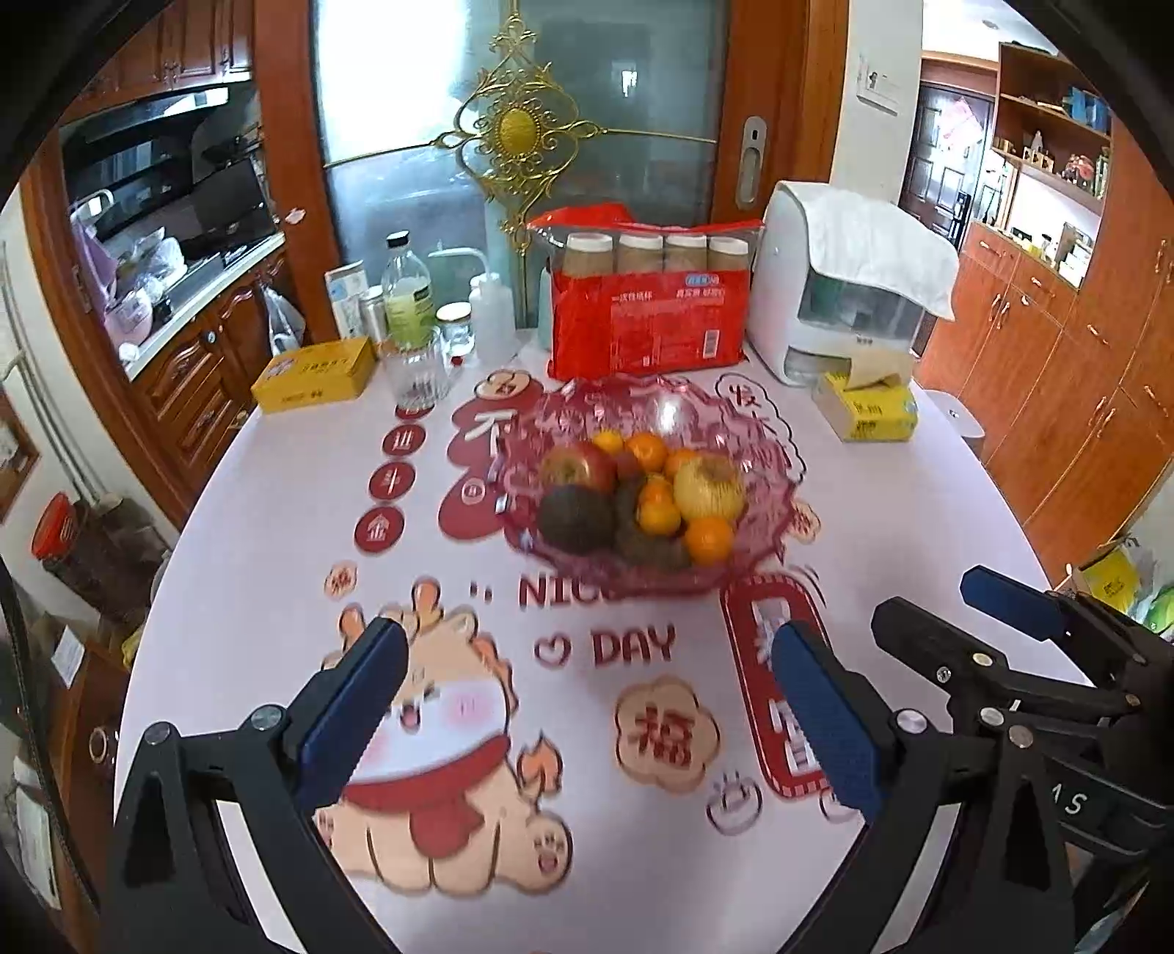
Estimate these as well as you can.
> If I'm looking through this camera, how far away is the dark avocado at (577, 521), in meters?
Approximately 0.331 meters.
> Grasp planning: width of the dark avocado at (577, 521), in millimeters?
Approximately 59 millimeters.
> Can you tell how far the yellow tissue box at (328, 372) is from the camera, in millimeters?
Approximately 537 millimeters.
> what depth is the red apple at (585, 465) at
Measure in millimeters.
Approximately 379 millimeters.
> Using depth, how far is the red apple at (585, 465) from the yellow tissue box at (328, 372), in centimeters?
Approximately 41.6 centimeters.
